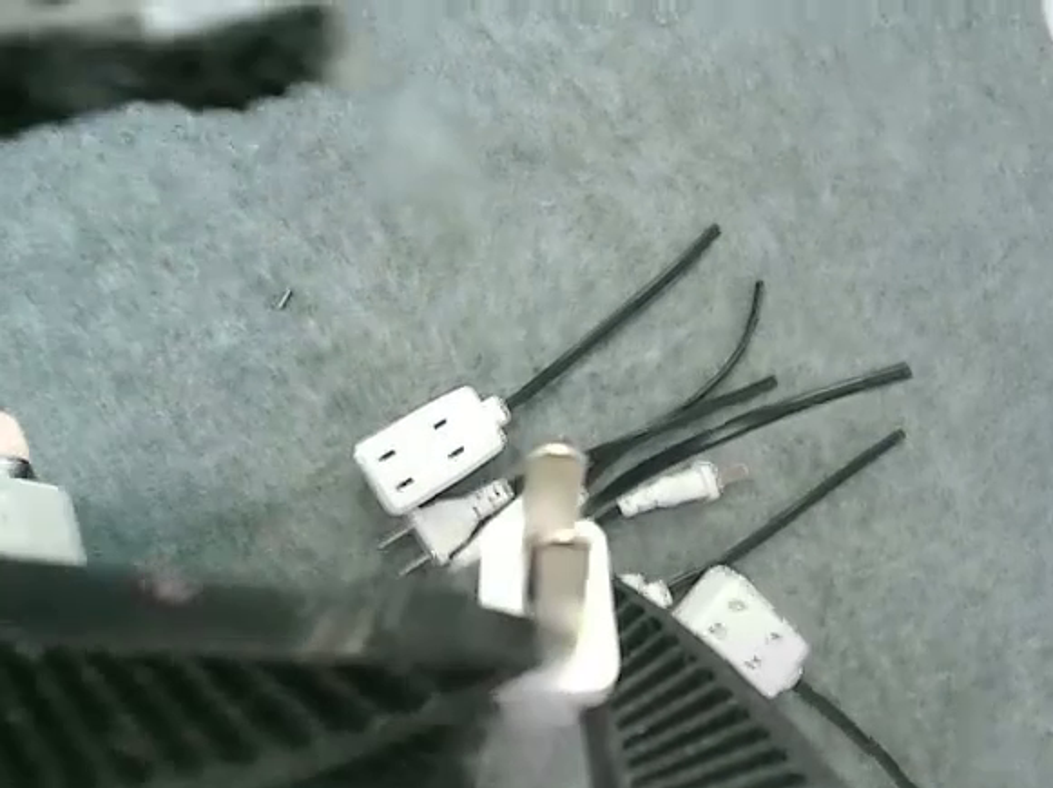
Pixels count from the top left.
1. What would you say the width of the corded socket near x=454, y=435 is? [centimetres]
I'd estimate 3.1 cm.
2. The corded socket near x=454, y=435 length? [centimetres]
5.7 cm end to end.
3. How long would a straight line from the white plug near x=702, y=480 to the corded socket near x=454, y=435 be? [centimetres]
About 9.8 cm, straight-line.
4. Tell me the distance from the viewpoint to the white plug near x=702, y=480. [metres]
I'd say 0.321 m.
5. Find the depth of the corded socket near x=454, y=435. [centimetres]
Approximately 29.8 cm.
